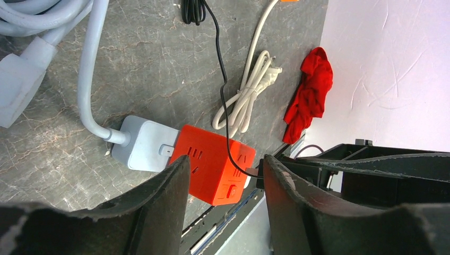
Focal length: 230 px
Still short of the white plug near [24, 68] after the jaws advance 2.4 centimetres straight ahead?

nope

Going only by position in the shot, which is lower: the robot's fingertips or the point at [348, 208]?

In the shot, the point at [348, 208] appears lower than the robot's fingertips.

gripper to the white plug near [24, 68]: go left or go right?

Relative to my fingers, the white plug near [24, 68] is on my left.

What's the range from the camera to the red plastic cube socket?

From the lens, the red plastic cube socket is about 19.5 centimetres away.

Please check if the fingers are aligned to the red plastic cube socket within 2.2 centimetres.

nope

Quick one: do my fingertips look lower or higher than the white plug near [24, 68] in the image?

The fingertips are lower in the image.

